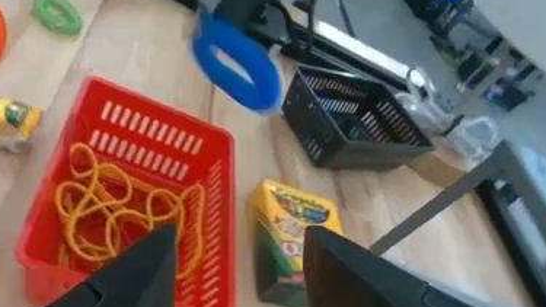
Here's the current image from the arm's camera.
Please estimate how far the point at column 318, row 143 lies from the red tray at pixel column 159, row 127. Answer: around 19.7cm
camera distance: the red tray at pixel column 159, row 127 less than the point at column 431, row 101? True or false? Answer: true
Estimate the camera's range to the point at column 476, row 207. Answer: around 63.6cm
